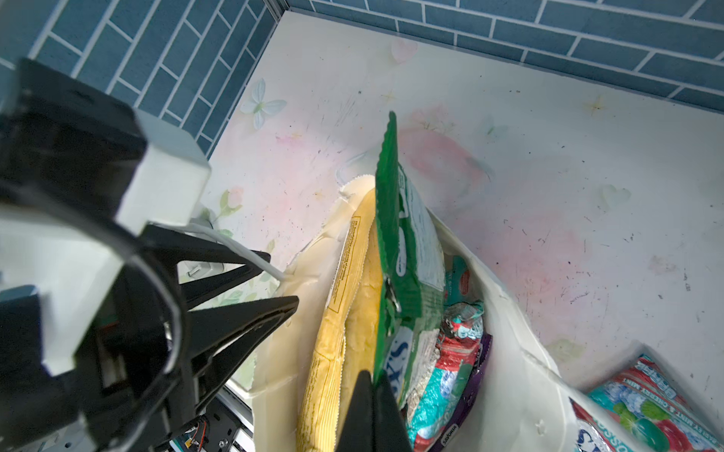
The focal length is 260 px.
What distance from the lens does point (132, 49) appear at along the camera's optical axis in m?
0.464

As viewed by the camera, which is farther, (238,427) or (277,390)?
(238,427)

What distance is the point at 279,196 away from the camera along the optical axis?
0.522 metres

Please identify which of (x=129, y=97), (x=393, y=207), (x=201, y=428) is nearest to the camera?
(x=393, y=207)

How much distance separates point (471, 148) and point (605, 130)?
190 millimetres

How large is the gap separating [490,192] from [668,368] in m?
0.304

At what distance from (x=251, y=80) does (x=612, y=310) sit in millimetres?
775

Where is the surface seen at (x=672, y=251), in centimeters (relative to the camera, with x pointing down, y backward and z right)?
(3.1, -33.1, 41.7)

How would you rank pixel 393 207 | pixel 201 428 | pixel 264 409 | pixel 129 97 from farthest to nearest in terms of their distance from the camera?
pixel 129 97 → pixel 201 428 → pixel 264 409 → pixel 393 207

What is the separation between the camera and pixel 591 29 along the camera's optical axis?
368 millimetres

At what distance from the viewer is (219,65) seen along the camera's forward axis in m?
0.597

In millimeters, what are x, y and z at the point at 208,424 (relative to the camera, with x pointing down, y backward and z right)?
(308, -420, -253)

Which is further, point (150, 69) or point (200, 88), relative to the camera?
point (200, 88)

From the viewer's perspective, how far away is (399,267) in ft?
0.372

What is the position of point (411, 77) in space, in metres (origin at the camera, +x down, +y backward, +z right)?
(-0.261, -0.494, 0.095)

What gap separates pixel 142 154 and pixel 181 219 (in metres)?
0.021

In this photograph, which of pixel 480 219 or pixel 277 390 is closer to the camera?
pixel 277 390

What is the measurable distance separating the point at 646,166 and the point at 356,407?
0.517 metres

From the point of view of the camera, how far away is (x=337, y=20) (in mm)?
577

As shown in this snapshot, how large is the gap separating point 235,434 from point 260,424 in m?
0.329

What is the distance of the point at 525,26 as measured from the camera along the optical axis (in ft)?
1.352

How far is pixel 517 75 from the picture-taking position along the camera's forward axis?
0.439 meters

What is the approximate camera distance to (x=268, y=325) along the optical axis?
0.165m
